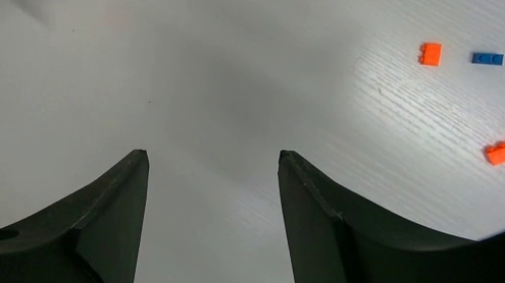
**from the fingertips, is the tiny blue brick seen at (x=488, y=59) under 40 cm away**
Yes

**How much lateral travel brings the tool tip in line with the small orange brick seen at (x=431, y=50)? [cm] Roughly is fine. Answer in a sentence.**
To line the gripper up with the small orange brick seen at (x=431, y=50), it needs to move 15 cm to the right.

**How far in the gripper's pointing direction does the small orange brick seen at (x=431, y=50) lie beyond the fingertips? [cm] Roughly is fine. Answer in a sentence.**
For the fingertips to be even with the small orange brick seen at (x=431, y=50), the arm must advance 13 cm.

